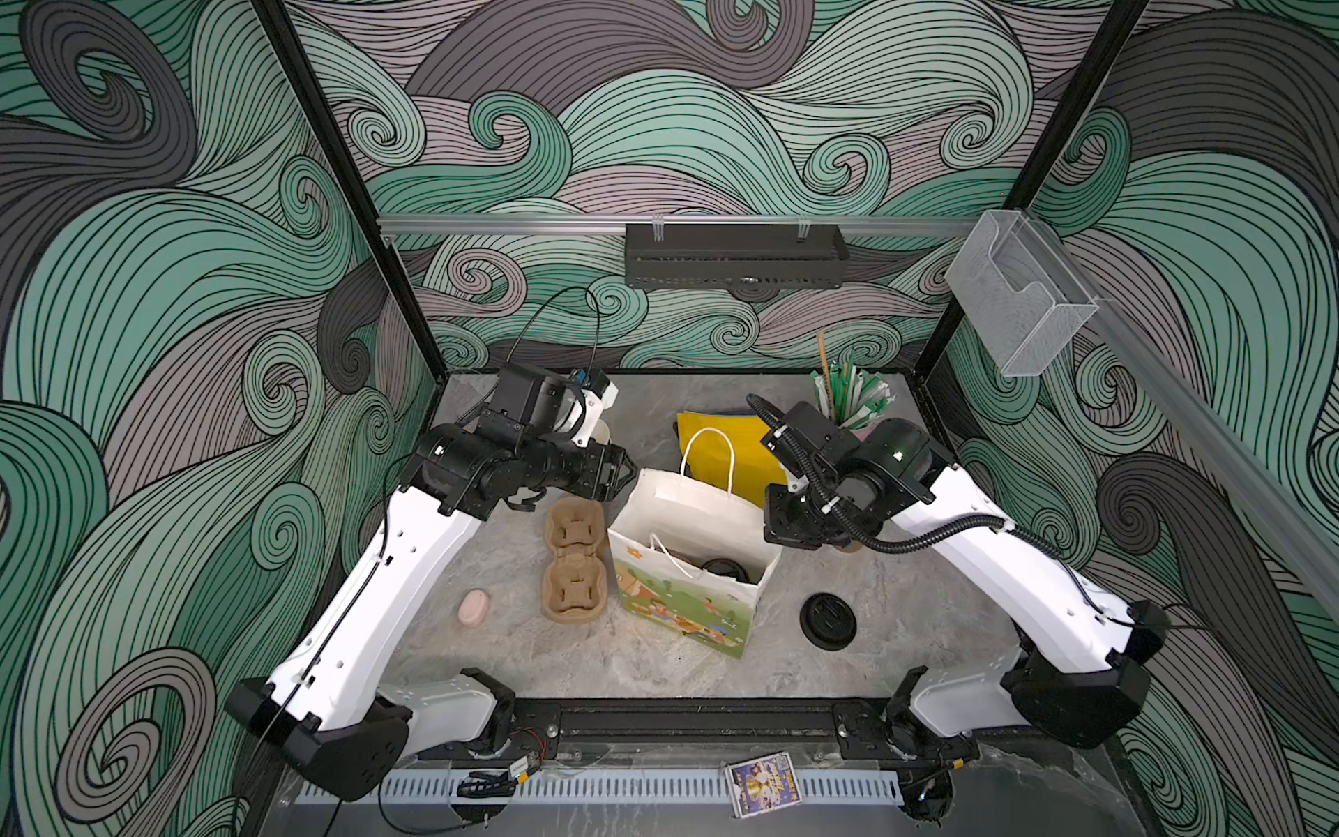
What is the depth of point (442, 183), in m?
0.925
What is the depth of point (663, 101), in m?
0.823
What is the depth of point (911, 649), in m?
0.828
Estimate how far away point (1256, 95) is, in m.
0.575
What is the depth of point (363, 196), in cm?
91.8
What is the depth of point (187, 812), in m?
0.603
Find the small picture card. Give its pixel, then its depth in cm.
(759, 784), 69.3 cm
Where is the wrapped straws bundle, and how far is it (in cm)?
(835, 384), 95.4 cm
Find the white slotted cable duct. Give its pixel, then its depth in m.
(630, 786), 0.711 m
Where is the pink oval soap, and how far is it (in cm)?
(473, 606), 84.0 cm
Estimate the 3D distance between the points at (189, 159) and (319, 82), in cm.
28.7
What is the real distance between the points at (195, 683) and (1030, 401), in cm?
132.7
